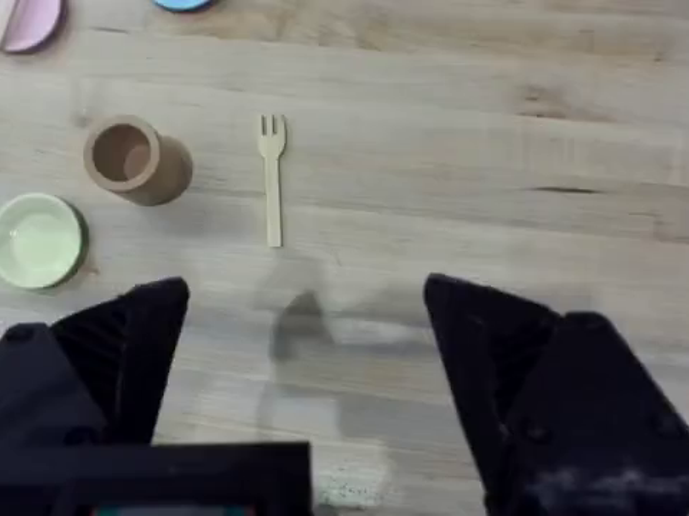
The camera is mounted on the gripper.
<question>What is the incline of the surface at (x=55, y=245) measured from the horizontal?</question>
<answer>approximately 6 degrees</answer>
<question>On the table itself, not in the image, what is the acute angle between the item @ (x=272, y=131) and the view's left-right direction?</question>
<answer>approximately 89 degrees</answer>
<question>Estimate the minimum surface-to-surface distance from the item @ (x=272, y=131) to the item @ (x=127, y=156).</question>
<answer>approximately 5.6 cm</answer>
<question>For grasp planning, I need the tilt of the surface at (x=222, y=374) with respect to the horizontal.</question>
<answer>approximately 0 degrees</answer>
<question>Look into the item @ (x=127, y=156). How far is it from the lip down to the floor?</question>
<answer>approximately 4.5 cm</answer>
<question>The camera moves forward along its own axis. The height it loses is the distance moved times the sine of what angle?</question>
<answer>approximately 85 degrees</answer>
